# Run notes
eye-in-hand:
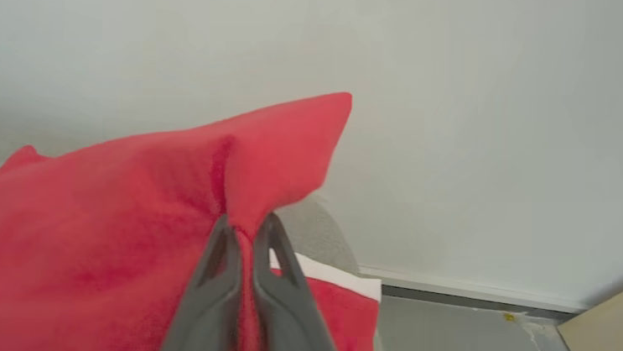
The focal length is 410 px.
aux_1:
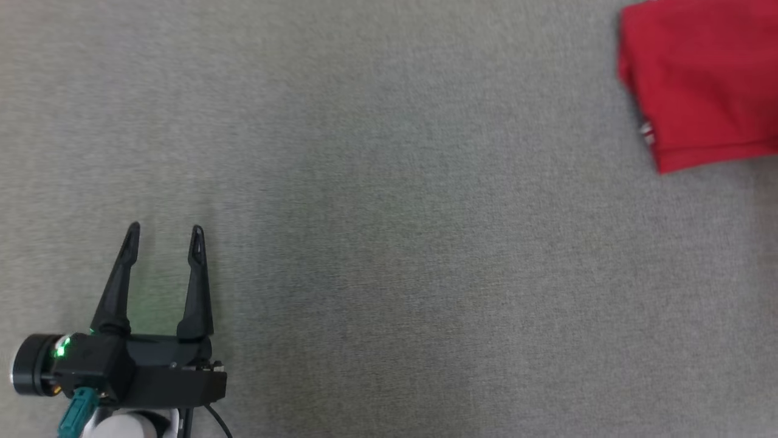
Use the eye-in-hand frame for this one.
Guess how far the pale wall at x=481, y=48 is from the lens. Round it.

42 cm from the camera.

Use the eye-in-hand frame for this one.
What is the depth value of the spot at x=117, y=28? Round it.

Approximately 36 cm.

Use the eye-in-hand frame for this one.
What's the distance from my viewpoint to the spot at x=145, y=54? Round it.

Roughly 37 cm.

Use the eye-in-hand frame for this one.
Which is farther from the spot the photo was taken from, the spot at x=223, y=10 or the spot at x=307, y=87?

The spot at x=307, y=87 is the farther one.

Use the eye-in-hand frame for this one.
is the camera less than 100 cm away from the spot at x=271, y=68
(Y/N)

Y

